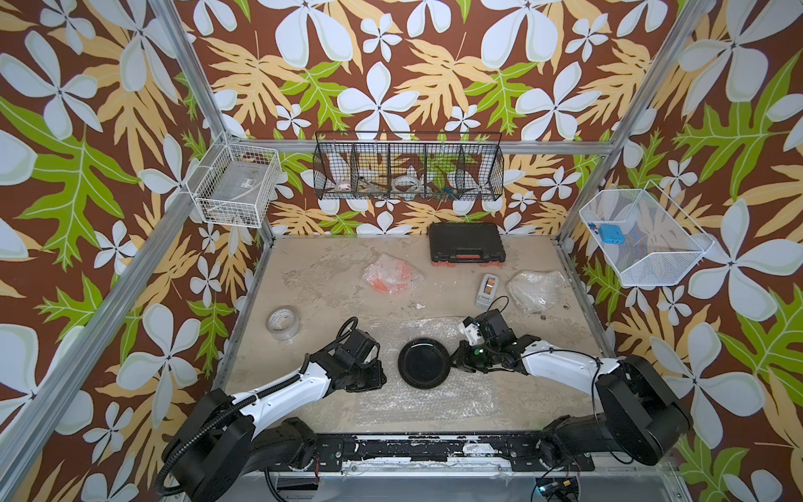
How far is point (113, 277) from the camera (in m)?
0.58
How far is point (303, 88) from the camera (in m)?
0.83
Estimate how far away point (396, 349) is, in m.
0.93
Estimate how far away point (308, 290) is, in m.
1.07
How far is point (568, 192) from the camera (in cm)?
109.9
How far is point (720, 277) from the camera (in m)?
0.63
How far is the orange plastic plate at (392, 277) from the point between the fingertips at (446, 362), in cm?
32.9
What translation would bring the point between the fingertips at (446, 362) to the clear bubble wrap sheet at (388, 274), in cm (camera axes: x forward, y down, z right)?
18.3, -24.7, -17.1
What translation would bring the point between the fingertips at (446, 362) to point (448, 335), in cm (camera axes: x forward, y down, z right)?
7.6, -5.9, 2.0
